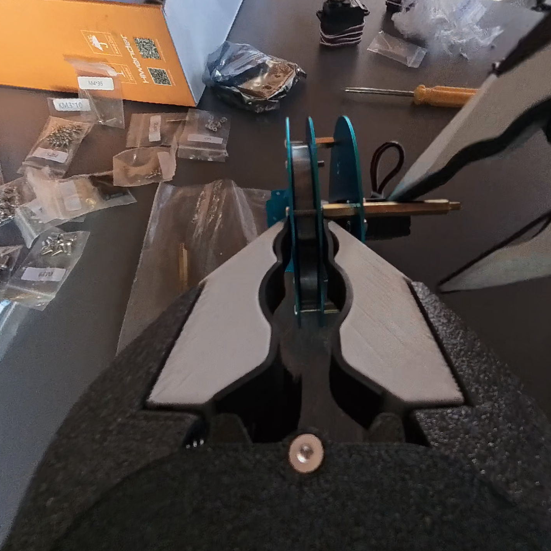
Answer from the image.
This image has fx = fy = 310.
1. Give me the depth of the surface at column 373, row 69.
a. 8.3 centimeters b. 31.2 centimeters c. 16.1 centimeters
b
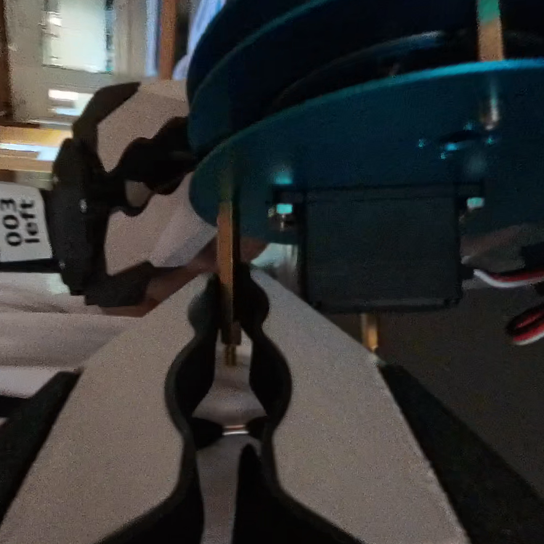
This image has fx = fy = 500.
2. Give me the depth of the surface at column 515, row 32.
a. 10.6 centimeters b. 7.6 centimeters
a
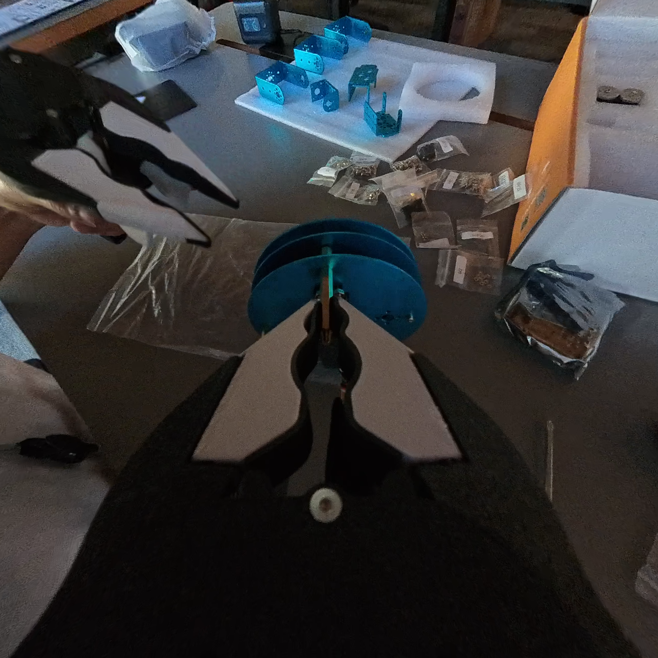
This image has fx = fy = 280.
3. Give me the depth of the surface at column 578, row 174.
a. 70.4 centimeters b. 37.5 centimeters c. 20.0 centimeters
c
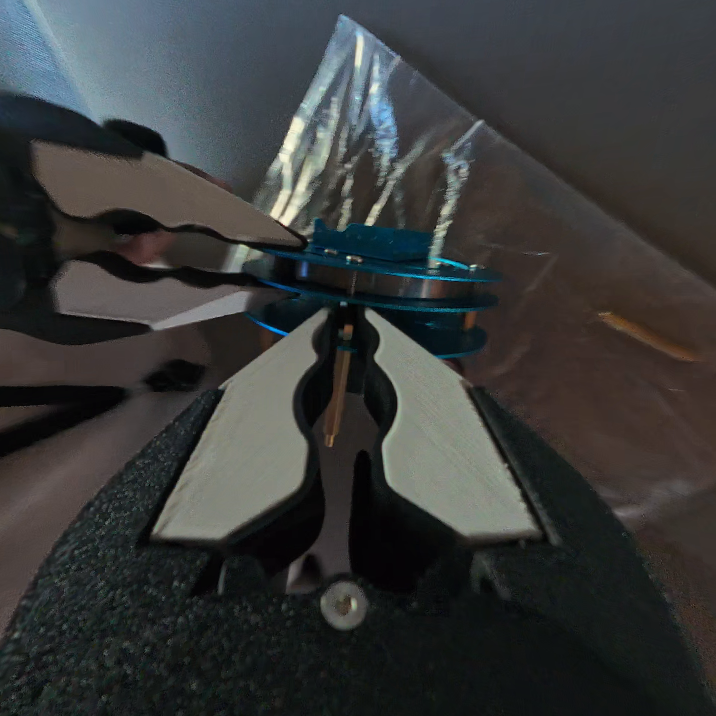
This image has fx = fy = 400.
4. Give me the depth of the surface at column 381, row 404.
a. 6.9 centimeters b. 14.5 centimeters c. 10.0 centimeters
c
